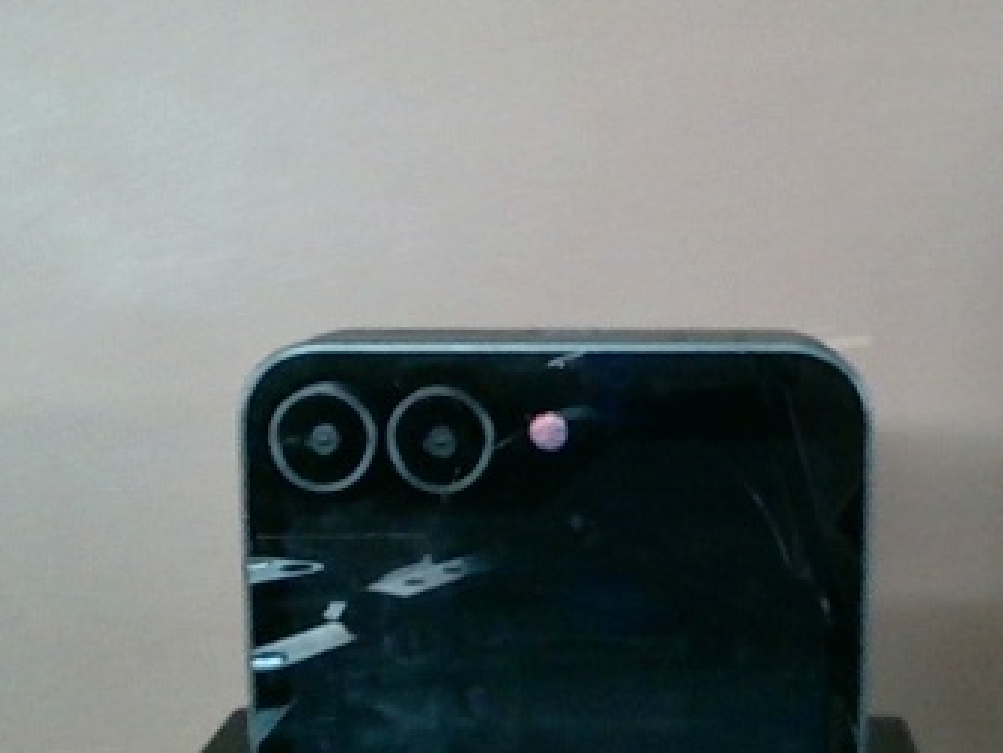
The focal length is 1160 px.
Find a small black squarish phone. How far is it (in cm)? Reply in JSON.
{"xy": [558, 561], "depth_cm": 13.5}
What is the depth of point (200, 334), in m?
0.309
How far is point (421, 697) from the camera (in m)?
0.136
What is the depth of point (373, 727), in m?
0.136
